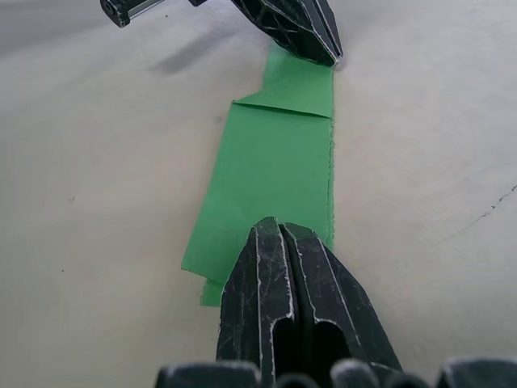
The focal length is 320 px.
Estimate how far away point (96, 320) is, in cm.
9.8
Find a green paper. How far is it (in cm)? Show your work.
Location: (273, 170)
Opposite edges: (214, 166), (332, 204)
Apparent size = √((332 − 214)² + (204 − 166)²) = 124 px
True size ≈ 4.6 cm
Distance from the camera = focal length × true size / apparent size = 320 × 4.6 / 124 = 11.9 cm
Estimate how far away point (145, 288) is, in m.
0.10
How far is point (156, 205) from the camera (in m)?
0.12
